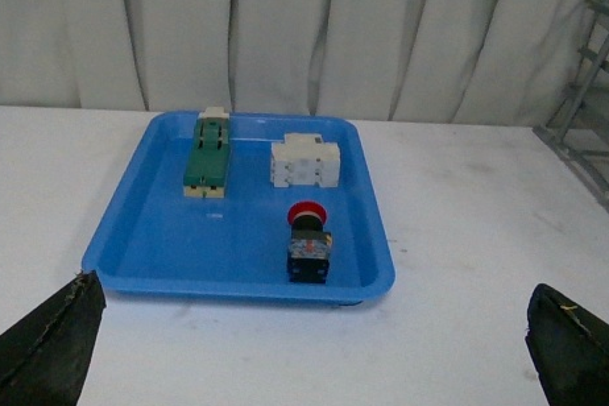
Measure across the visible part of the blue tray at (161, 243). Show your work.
Actual span ≈ 26.2 cm
Edges: (111, 200), (378, 213)
Apparent span = √((378 - 111)² + (213 - 200)²) = 267 px
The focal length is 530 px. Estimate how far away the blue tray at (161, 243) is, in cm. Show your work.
Depth = focal length × actual span / apparent span = 530 × 26.2 / 267 = 52.0 cm
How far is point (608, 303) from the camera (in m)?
0.461
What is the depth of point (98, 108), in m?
0.736
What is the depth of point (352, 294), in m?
0.421
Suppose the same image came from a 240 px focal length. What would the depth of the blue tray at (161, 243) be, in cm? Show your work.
Depth = focal length × actual span / apparent span = 240 × 26.2 / 267 = 23.6 cm
